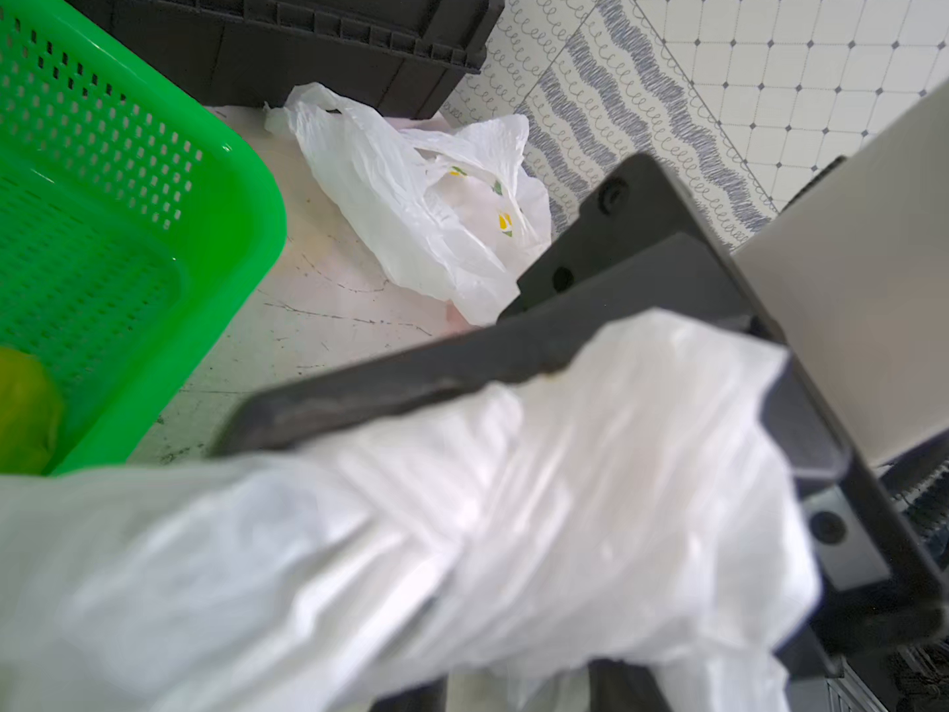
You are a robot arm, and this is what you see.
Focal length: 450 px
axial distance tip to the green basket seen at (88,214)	24.3cm
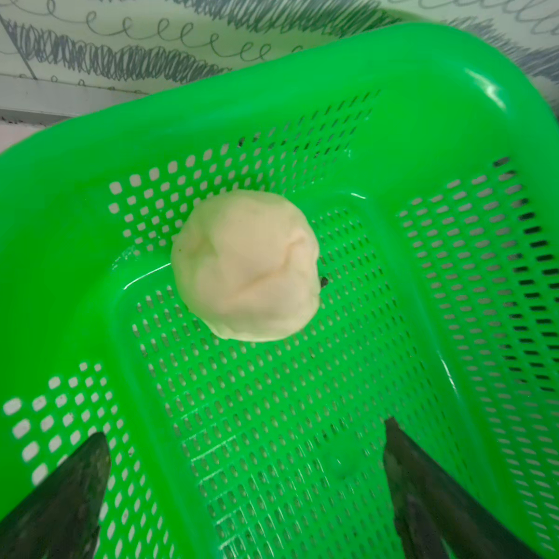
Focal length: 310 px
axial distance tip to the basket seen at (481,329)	9.2cm
